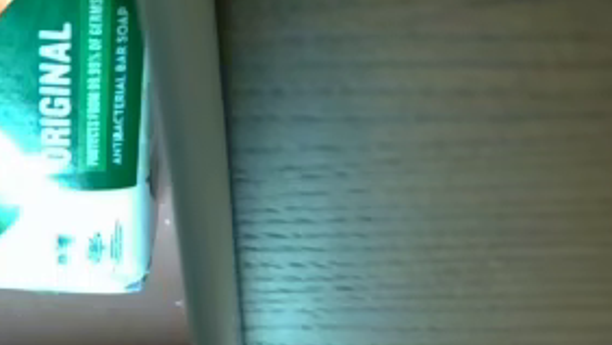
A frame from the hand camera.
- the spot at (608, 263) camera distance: 169 mm
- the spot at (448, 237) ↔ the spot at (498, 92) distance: 35 mm
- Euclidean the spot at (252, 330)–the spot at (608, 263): 84 mm
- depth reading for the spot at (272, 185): 151 mm
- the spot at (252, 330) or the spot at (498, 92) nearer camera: the spot at (498, 92)
